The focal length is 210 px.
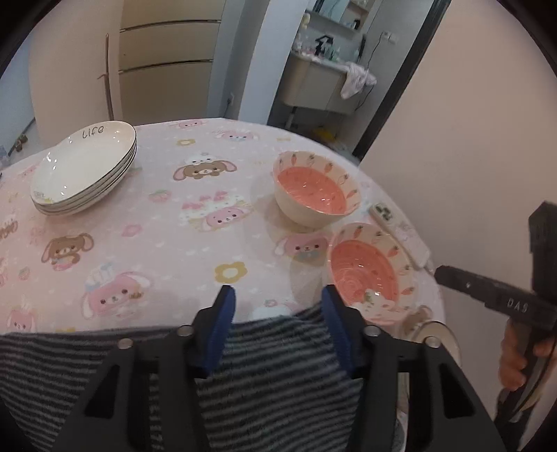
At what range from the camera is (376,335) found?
0.233ft

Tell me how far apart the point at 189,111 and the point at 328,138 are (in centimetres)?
151.5

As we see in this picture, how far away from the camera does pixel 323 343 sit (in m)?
0.164

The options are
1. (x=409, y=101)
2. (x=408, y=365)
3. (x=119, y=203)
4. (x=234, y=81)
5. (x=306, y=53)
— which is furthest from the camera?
(x=234, y=81)

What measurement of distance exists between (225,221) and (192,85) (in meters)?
1.086

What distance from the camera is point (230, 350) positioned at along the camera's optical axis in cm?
15.0

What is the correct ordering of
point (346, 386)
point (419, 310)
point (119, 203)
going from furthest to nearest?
1. point (419, 310)
2. point (119, 203)
3. point (346, 386)

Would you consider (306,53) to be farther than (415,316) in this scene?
Yes

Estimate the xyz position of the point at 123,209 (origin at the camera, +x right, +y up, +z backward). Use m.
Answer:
(-0.204, 0.032, -0.228)

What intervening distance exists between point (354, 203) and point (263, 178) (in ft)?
0.483

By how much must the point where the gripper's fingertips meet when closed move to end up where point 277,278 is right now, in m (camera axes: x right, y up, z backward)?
(0.000, -0.014, -0.106)

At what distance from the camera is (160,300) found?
0.186 metres

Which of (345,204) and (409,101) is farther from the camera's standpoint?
(409,101)

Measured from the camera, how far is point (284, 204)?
25.3 centimetres

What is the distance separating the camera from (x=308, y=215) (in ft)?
0.799

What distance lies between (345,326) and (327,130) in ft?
8.132

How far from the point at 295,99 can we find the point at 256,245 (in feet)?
4.856

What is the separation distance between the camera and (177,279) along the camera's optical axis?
0.205 metres

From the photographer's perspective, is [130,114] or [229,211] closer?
[229,211]

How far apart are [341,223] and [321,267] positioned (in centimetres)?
9.1

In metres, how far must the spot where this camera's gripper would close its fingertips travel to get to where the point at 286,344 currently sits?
0.065

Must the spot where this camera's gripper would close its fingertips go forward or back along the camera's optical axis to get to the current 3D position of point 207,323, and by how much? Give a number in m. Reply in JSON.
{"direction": "back", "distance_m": 0.049}

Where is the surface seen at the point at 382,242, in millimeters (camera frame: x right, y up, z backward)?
(130, -10, -246)

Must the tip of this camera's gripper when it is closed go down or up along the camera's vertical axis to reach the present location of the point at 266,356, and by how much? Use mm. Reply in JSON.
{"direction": "down", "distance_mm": 60}

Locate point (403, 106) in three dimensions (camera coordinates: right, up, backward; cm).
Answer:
(31.9, 32.4, -40.2)

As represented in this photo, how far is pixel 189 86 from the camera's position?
2.901 ft

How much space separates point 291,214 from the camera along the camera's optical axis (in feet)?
0.856
